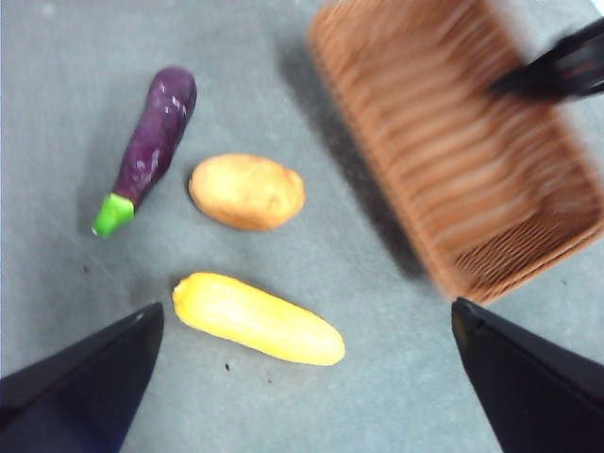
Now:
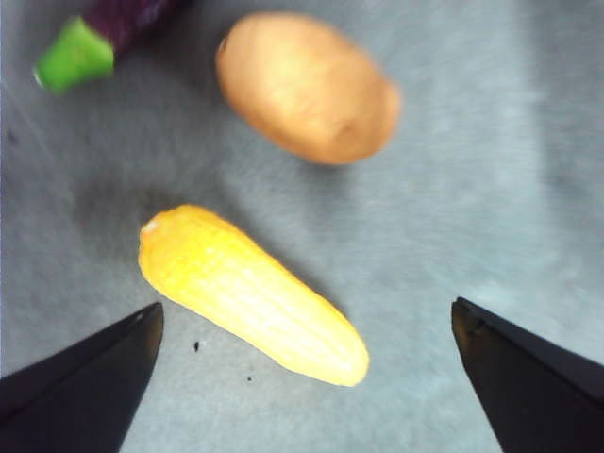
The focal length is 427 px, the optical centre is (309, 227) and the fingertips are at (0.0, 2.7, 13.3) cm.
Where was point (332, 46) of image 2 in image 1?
[249, 161]
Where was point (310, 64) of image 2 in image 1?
[240, 173]
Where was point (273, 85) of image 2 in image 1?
[223, 190]
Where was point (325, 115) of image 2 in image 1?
[257, 196]
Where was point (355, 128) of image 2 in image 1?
[277, 198]
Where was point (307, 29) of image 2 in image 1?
[233, 158]
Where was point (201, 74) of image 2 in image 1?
[184, 206]
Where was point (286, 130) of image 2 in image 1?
[239, 212]
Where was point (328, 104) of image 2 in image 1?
[257, 189]
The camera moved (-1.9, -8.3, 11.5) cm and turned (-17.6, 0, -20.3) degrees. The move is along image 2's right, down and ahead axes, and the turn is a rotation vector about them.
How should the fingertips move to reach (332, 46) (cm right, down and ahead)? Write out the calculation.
Match in image 1: (249, 161)
Lens distortion: small
Without the rotation = (249, 161) rotated by (17.6, 0, 20.3) degrees = (297, -2)
Disparity in y = -2 - 46 = -48 px
Pixels from centre = -2 - 227 = -229 px
Depth = (focal length · move down - pixels from centre · move ahead) / disparity = (427 · (-8.3) - (-229) · 11.5) / (-48) = (-3544.1 - (-2633.5)) / (-48) = -910.6 / (-48) = 19.0 cm
Right of the camera = (x - centre x) · depth / focal length = (332 - 309) · 19.0 / 427 = 1.0 cm
Down from the camera = (y - centre y) · depth / focal length = (46 - 227) · 19.0 / 427 = -8.1 cm
From the fingertips = (right, down, depth) - fingertips = (1.0, -8.1, 19.0) - (0.0, 2.7, 13.3) = (1.0, -10.8, 5.7) cm
Between the fingers? no
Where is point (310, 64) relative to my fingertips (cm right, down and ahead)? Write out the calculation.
Match in image 1: (240, 173)
Lens distortion: small
Without the rotation = (240, 173) rotated by (17.6, 0, 20.3) degrees = (283, 9)
Disparity in y = 9 - 64 = -55 px
Pixels from centre = 9 - 227 = -218 px
Depth = (focal length · move down - pixels from centre · move ahead) / disparity = (427 · (-8.3) - (-218) · 11.5) / (-55) = (-3544.1 - (-2507)) / (-55) = -1037.1 / (-55) = 18.9 cm
Right of the camera = (x - centre x) · depth / focal length = (310 - 309) · 18.9 / 427 = 0.0 cm
Down from the camera = (y - centre y) · depth / focal length = (64 - 227) · 18.9 / 427 = -7.2 cm
From the fingertips = (right, down, depth) - fingertips = (0.0, -7.2, 18.9) - (0.0, 2.7, 13.3) = (0.0, -9.9, 5.6) cm
Between the fingers? no
